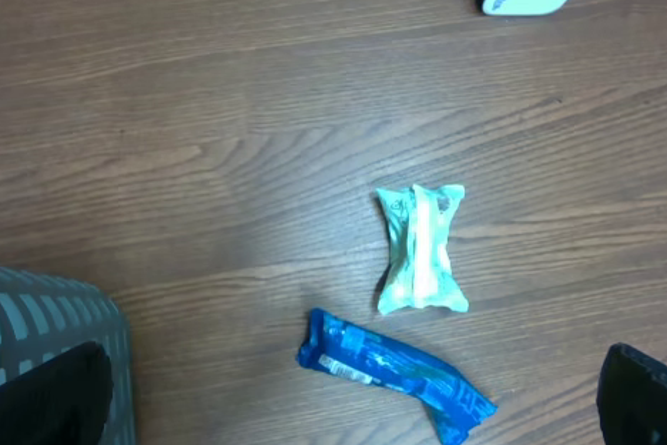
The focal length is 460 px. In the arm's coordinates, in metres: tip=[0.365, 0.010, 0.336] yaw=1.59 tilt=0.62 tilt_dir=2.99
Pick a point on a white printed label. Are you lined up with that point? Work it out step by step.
White printed label: pixel (338, 368)
Where the gripper would land if it went straight down: (302, 296)
Gap right in the image ≈ 0.032 m
Gap up in the image ≈ -0.061 m
Image right, in the arm's axes = (cos(yaw), sin(yaw)) = (cos(1.59), sin(1.59)) = (-0.019, 1.000)
Image up, in the arm's axes = (-sin(yaw), cos(yaw)) = (-1.000, -0.019)
Move = gap right * image right + gap up * image up = 0.032 * (-0.019, 1.000) + (-0.061) * (-1.000, -0.019) = (0.060, 0.033) m
New position = tip + move = (0.365, 0.010) + (0.060, 0.033) = (0.425, 0.043) m
Length of the move = sqrt(0.060^2 + 0.033^2) = 0.068 m
Lined up (within 0.02 m)? 0.068 >= 0.02, so no
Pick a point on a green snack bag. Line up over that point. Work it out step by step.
Green snack bag: pixel (421, 287)
Where the gripper would land if it went straight down: (302, 296)
Gap right in the image ≈ 0.103 m
Gap up in the image ≈ 0.010 m
Image right, in the arm's axes = (cos(yaw), sin(yaw)) = (cos(1.59), sin(1.59)) = (-0.019, 1.000)
Image up, in the arm's axes = (-sin(yaw), cos(yaw)) = (-1.000, -0.019)
Move = gap right * image right + gap up * image up = 0.103 * (-0.019, 1.000) + 0.010 * (-1.000, -0.019) = (-0.012, 0.103) m
New position = tip + move = (0.365, 0.010) + (-0.012, 0.103) = (0.353, 0.113) m
Length of the move = sqrt((-0.012)^2 + 0.103^2) = 0.104 m
Lined up already (within 0.02 m)? 0.104 >= 0.02, so no
